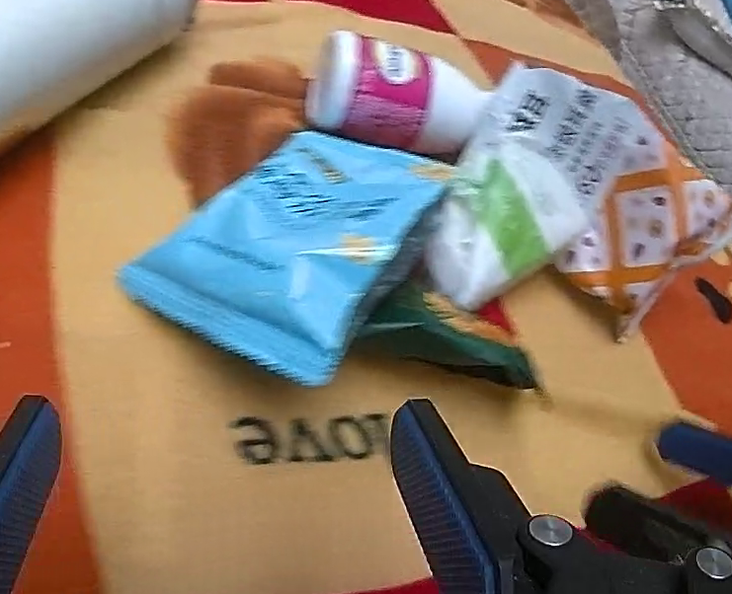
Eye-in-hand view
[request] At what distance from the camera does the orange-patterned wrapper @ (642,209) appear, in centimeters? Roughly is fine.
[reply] Somewhere near 25 cm.
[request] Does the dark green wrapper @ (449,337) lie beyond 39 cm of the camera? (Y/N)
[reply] N
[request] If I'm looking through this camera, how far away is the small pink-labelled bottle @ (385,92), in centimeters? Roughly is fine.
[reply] Maybe 26 cm.
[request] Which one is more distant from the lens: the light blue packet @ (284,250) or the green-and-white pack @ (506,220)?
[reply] The green-and-white pack is more distant.
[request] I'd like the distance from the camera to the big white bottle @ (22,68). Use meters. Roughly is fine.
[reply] Looks like 0.18 m.
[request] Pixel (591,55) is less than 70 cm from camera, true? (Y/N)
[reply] Y
